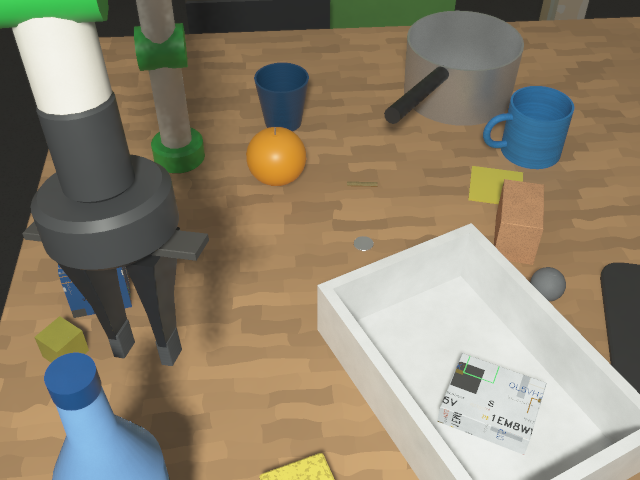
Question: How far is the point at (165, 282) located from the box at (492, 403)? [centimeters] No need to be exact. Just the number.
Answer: 40

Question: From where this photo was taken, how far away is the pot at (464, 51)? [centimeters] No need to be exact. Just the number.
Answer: 122

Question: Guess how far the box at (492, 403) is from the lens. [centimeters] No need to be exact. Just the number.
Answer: 75

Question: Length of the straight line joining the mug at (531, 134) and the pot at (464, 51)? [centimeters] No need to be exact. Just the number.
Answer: 26

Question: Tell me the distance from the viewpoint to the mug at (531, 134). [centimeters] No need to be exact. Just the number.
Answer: 102

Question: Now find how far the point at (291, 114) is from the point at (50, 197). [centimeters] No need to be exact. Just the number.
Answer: 66

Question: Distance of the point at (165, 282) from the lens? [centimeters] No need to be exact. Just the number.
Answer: 49

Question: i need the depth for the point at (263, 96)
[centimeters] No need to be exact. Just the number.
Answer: 107

